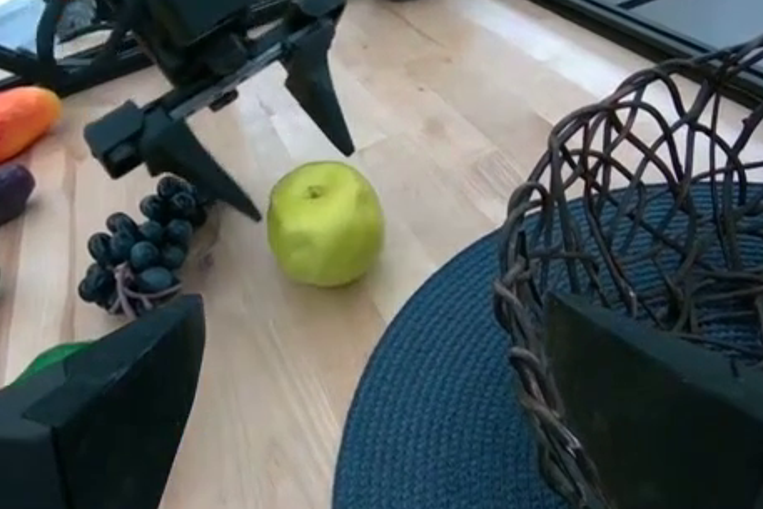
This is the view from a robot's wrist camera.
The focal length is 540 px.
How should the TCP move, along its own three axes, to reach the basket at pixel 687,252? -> 18 centimetres right / 5 centimetres down / 15 centimetres forward
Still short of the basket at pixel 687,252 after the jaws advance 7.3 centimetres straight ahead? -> yes
